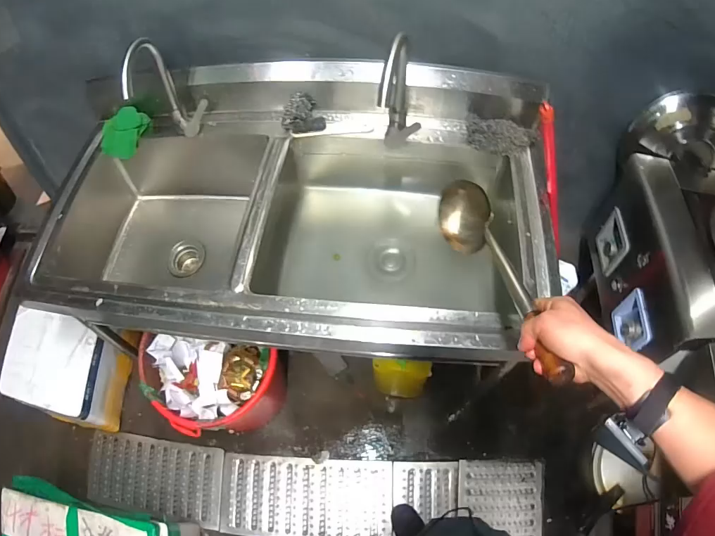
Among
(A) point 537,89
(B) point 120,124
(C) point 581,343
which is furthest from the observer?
(B) point 120,124

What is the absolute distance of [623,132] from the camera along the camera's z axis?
3.086ft

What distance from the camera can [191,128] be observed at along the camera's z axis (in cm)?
95.6

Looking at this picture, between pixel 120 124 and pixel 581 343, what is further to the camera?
pixel 120 124

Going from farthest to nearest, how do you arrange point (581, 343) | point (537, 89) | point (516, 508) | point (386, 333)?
point (516, 508) → point (537, 89) → point (386, 333) → point (581, 343)

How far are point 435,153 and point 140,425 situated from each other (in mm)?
1369

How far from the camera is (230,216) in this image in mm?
1187

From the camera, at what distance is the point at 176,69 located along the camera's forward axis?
95.7cm

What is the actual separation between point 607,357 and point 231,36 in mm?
969

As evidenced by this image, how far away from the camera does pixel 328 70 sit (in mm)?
900

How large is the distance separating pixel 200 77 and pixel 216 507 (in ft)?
4.32

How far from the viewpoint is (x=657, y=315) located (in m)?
0.80

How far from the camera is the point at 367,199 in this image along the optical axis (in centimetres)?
110.4

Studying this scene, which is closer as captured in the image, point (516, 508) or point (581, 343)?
point (581, 343)

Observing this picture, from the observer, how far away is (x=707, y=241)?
30.23 inches

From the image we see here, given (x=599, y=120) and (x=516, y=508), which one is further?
(x=516, y=508)

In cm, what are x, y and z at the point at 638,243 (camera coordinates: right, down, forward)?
(69.4, -6.8, 91.5)

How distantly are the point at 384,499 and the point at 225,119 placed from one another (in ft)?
4.02

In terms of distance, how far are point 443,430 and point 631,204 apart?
949 millimetres

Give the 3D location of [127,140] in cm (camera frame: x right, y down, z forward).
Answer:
(-61.2, -33.3, 98.8)

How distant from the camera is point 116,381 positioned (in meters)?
1.39

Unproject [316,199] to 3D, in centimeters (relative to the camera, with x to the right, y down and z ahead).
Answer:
(-10.5, -17.3, 107.9)

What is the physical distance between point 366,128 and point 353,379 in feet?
2.96
